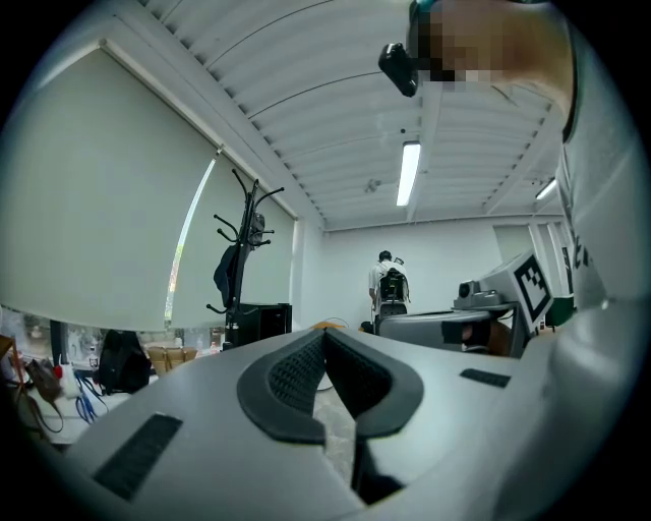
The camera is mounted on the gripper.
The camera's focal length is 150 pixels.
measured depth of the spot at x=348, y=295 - 3.23 meters
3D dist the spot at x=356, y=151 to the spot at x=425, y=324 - 2.22 meters
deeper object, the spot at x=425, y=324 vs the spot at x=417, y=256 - the spot at x=417, y=256
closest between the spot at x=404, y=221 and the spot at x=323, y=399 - the spot at x=323, y=399
